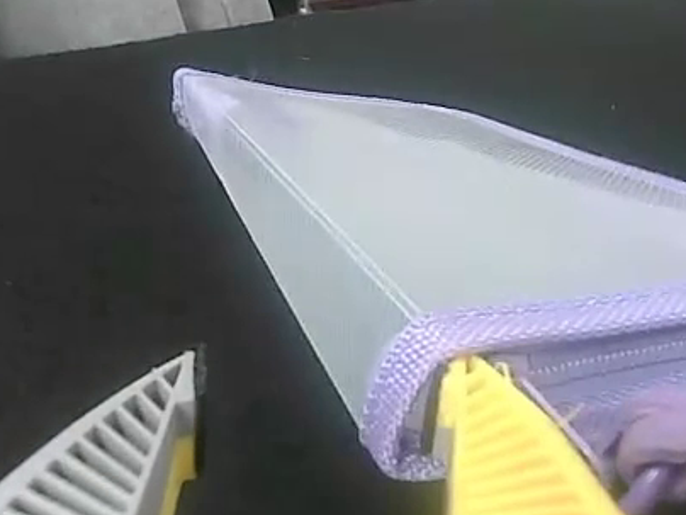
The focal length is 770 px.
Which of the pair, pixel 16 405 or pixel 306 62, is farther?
pixel 306 62

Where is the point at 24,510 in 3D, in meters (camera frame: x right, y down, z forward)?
(-0.039, 0.031, 0.092)

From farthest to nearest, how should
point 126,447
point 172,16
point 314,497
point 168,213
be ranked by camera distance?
point 172,16 > point 168,213 > point 314,497 > point 126,447

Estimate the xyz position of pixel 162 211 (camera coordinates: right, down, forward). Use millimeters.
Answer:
(-76, -19, 320)

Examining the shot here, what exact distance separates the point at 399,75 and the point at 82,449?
0.318m

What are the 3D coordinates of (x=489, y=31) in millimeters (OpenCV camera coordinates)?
(78, -121, 422)

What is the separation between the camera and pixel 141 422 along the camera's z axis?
115mm

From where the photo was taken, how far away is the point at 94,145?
0.353 metres

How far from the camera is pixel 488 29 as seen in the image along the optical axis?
424 mm

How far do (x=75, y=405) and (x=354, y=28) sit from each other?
0.876 ft

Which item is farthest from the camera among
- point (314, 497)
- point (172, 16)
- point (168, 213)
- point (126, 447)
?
point (172, 16)

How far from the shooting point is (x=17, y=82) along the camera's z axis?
39.3cm

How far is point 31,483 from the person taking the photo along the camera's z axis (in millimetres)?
96

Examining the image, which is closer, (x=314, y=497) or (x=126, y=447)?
(x=126, y=447)

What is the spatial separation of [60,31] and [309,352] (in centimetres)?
37.4

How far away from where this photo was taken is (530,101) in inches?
14.73

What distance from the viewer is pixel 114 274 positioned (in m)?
0.294

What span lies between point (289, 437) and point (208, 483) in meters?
0.029

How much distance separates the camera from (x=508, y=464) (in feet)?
0.335

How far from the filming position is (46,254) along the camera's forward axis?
30.2cm

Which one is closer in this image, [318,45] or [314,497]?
[314,497]

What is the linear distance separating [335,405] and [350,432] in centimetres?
1.1

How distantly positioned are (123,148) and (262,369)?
5.76 inches
